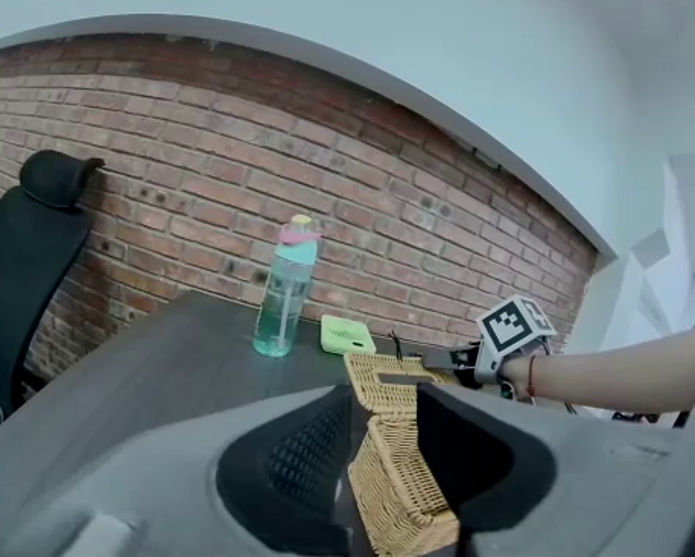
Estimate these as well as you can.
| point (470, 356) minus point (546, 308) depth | -537 millimeters |
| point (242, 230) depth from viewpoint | 598 millimeters |
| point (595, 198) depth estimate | 593 millimeters |
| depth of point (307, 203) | 607 millimeters |
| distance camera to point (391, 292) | 693 millimeters |
